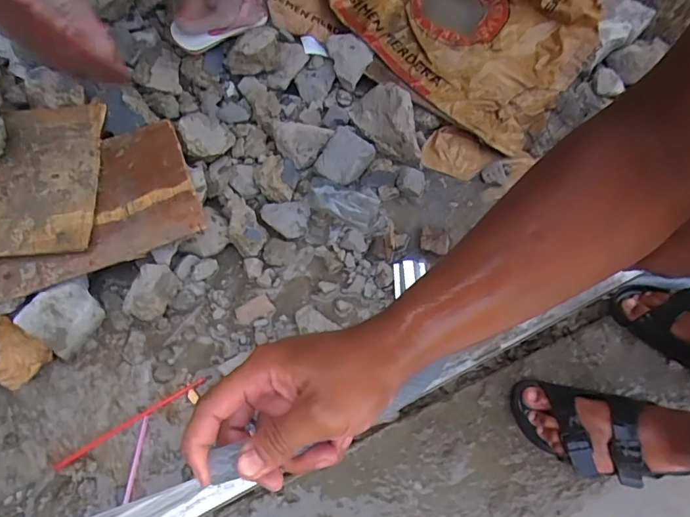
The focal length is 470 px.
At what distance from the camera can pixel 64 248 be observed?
2.388 ft

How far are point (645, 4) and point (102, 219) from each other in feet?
4.143

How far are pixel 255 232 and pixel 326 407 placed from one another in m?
0.607

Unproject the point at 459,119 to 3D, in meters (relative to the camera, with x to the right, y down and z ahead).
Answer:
(0.228, -0.282, 0.979)

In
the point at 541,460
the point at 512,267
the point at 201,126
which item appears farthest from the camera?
the point at 201,126

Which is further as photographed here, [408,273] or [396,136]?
[396,136]

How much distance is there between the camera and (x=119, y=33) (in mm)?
932

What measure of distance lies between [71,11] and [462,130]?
0.719 m

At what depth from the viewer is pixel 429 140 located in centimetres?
98.3

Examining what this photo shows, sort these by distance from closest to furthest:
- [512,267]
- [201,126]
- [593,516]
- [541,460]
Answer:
[512,267], [541,460], [593,516], [201,126]

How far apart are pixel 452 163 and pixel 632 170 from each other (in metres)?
0.673

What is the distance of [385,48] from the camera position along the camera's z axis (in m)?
1.026

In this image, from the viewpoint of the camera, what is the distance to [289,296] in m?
0.821

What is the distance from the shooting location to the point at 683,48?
0.306 m

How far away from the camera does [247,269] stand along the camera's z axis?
0.826 meters

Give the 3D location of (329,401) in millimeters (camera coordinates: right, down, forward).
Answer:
(-9, 77, 254)

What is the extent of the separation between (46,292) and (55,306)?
0.027 m

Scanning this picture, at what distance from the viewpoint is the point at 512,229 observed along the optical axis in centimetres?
31.7

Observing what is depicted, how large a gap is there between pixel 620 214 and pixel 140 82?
2.955ft

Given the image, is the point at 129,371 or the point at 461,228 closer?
the point at 129,371

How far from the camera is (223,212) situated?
87.1 centimetres

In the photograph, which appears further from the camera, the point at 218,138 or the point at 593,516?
the point at 218,138

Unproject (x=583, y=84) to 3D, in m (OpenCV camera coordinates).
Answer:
(0.519, -0.381, 1.085)
